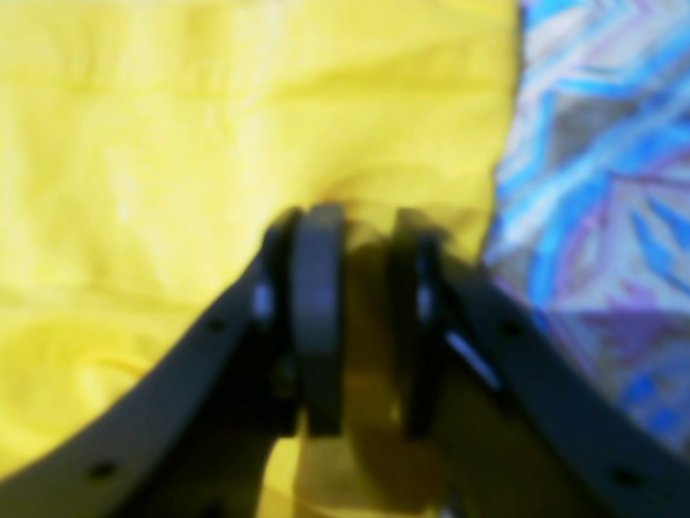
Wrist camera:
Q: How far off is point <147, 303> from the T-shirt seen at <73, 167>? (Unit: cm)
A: Around 3.9cm.
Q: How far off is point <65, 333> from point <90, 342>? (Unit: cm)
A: Around 0.7cm.
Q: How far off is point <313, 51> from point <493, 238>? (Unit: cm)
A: Around 5.8cm.
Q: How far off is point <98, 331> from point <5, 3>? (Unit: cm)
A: Around 8.7cm.
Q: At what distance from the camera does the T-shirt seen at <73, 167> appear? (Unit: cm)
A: Estimated at 13.4cm.
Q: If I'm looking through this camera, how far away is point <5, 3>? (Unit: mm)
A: I'd estimate 140mm.
